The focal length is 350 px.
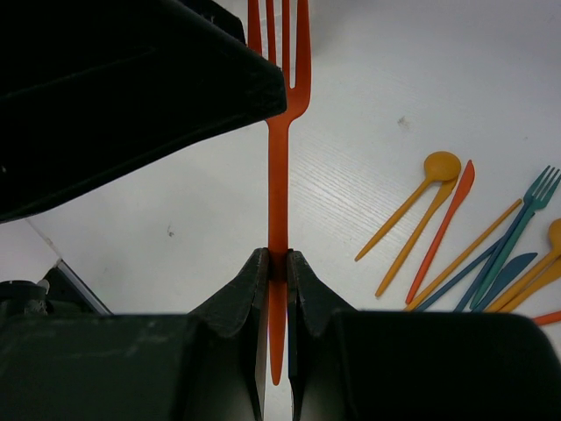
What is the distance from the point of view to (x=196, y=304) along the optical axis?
45.2 centimetres

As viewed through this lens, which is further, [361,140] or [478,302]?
[361,140]

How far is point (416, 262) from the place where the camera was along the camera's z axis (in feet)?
1.284

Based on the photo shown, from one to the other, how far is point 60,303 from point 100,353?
1.740ft

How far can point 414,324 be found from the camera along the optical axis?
33mm

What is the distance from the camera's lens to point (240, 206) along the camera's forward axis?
1.579 feet

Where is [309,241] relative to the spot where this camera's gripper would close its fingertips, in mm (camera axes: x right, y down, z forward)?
(41, 20, 287)

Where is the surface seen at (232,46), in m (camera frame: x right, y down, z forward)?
(-0.011, -0.039, 0.082)

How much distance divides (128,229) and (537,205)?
1.755 ft

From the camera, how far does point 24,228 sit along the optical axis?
0.582 metres

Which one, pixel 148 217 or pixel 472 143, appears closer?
pixel 472 143

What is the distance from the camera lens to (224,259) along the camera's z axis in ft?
1.516

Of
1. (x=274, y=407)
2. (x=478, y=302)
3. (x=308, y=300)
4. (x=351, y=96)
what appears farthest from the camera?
(x=351, y=96)

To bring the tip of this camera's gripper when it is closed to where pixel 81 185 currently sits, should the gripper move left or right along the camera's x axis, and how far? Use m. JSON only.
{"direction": "left", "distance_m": 0.049}

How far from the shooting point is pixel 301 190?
1.517 feet

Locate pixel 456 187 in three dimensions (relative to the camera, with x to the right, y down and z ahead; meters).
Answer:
(0.212, -0.026, 0.407)

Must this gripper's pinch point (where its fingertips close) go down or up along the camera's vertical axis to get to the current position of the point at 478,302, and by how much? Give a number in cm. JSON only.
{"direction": "down", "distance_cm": 7.7}

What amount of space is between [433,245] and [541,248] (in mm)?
106

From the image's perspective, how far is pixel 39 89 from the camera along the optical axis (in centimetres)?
7.3

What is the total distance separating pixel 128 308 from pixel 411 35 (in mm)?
559

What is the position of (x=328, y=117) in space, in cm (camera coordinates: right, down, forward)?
(7.2, -13.0, 48.8)

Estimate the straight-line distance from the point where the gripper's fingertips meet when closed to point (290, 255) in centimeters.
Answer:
1.7

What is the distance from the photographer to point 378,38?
1.670ft

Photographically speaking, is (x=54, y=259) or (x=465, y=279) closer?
(x=465, y=279)

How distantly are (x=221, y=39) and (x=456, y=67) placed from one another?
478mm

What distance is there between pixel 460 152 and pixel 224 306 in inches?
16.50

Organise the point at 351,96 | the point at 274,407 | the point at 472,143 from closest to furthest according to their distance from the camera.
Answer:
the point at 274,407
the point at 472,143
the point at 351,96
